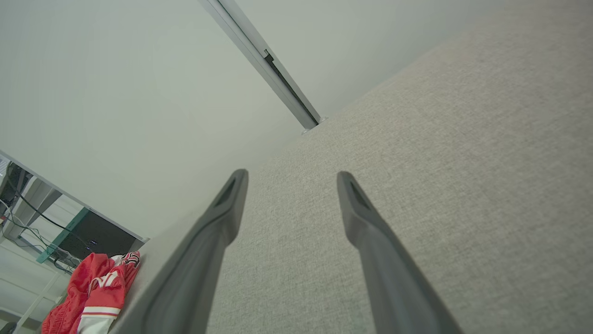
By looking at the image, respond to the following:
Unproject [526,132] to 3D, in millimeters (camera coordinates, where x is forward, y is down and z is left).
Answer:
(166, -25, -177)

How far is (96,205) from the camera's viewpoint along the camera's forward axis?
0.978 meters

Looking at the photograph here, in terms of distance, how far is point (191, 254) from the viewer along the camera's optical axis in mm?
65

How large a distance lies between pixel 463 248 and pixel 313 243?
121 millimetres

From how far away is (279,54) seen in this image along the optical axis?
0.612 m

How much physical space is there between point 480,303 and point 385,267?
10.9cm

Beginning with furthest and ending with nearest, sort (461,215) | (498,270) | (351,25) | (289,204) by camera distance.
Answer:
(351,25), (289,204), (461,215), (498,270)

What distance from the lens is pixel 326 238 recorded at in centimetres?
21.5

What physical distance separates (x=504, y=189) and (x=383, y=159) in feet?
0.341

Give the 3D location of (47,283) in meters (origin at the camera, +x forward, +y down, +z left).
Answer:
(2.305, 1.301, 2.713)

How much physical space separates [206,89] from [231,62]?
0.115 meters

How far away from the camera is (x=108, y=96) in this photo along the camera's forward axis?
2.258ft

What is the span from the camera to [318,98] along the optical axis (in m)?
0.682

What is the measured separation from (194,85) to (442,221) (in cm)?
70.1

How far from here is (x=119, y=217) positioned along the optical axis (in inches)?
40.16

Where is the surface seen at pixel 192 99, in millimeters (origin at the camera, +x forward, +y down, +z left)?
(691, -198, 314)

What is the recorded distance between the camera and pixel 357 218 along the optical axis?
80mm

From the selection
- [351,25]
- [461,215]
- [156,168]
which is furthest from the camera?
[156,168]

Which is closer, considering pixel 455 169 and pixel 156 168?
pixel 455 169

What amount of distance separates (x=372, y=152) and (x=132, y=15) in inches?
27.54

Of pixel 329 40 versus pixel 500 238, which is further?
pixel 329 40

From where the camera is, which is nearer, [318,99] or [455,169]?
[455,169]

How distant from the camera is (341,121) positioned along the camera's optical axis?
0.370m
